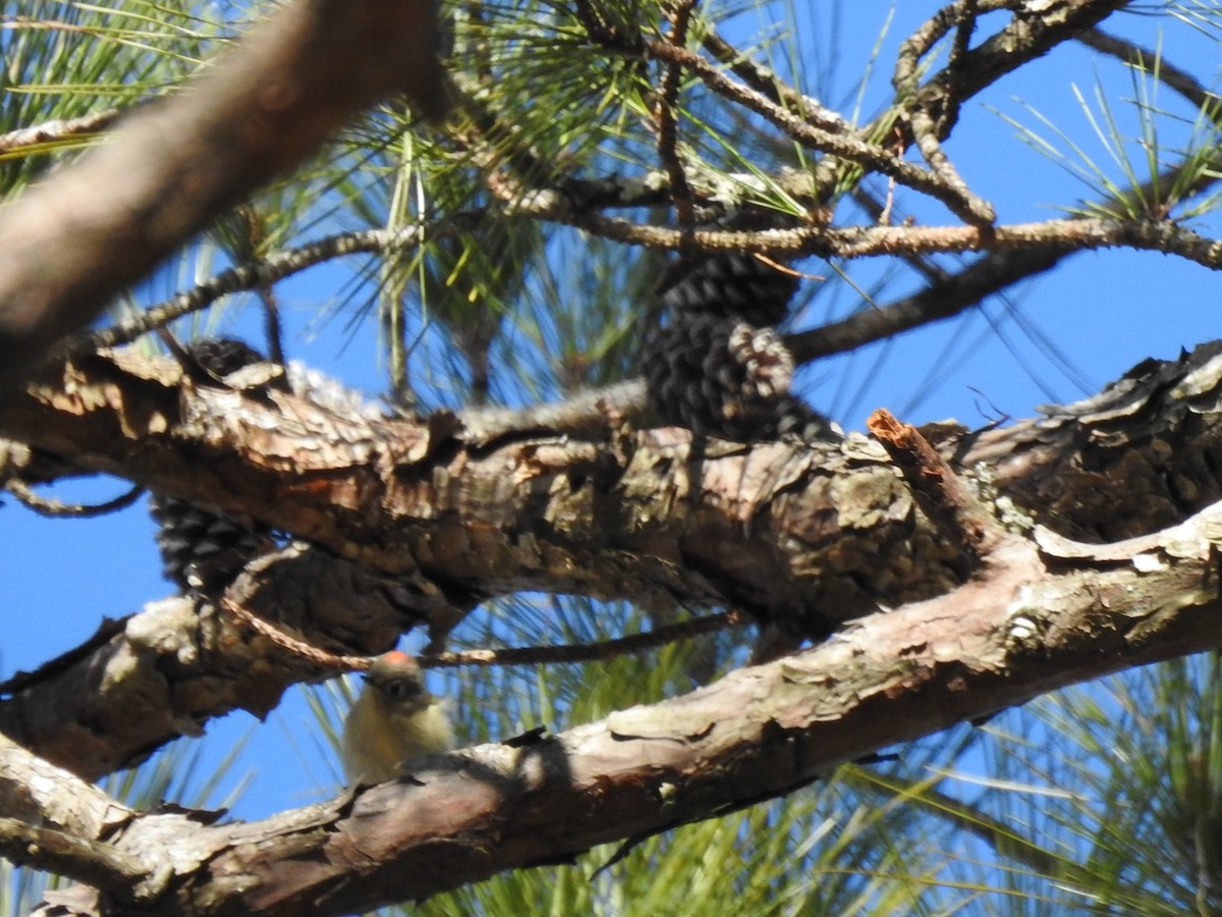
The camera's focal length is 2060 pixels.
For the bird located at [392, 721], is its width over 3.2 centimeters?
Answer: yes
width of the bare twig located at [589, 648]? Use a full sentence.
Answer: The bare twig located at [589, 648] is approximately 0.9 centimeters in width.
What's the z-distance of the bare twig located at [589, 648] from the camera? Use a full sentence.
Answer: Relative to the camera, the bare twig located at [589, 648] sits at a depth of 108.5 centimeters.
